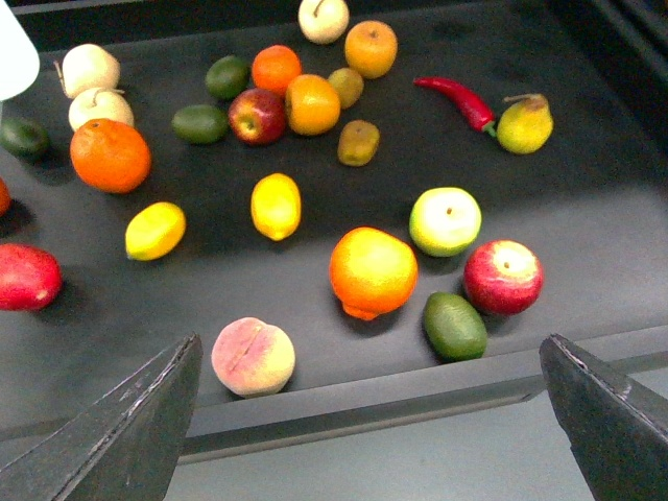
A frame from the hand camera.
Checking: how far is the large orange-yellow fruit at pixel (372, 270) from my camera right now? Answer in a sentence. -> The estimated depth of the large orange-yellow fruit at pixel (372, 270) from the camera is 42.4 cm.
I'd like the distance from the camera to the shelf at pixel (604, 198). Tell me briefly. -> The shelf at pixel (604, 198) sits 56.0 cm from the camera.
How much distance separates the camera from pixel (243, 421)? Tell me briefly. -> The range from the camera to pixel (243, 421) is 35.8 cm.
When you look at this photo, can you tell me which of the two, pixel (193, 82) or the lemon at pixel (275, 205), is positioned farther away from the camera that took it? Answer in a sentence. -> In this photo, of pixel (193, 82) and the lemon at pixel (275, 205), the more distant one is pixel (193, 82).
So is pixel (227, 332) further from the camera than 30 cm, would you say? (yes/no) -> Yes
